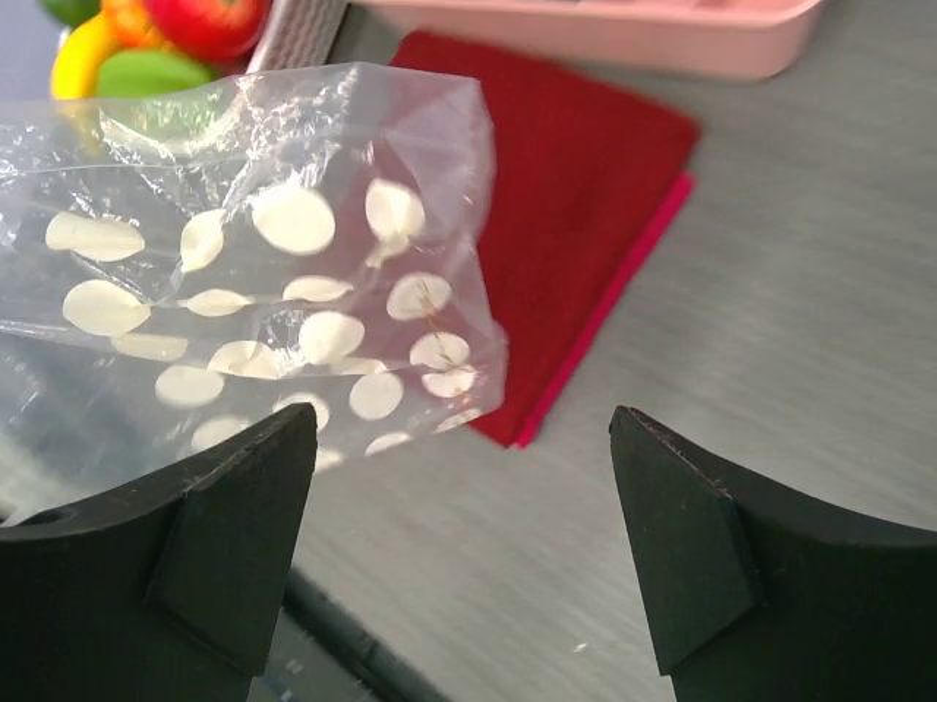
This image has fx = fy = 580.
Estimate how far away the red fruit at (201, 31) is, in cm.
37.1
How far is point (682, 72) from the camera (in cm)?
36.9
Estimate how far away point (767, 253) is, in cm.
34.7
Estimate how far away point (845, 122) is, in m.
0.33
